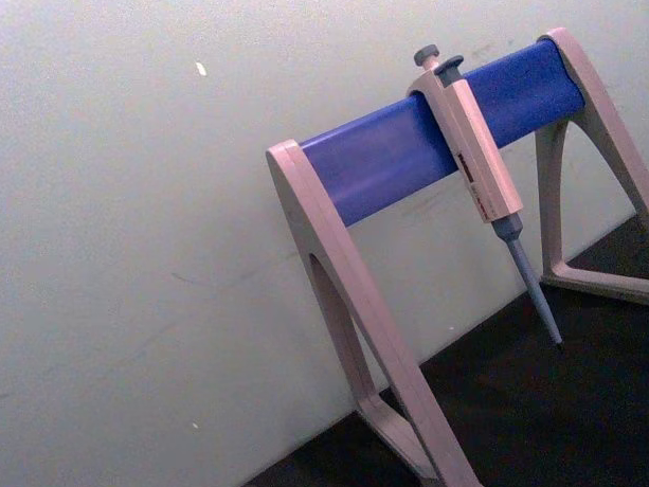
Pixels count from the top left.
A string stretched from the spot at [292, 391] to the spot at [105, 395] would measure 6.8in.
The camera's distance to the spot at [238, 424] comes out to 16.4in.
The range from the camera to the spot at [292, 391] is 16.8in.
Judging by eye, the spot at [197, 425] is 15.9in from the camera.
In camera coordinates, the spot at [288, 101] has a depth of 14.9in.
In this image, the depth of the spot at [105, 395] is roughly 14.8in.
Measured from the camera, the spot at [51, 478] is 14.7in away.
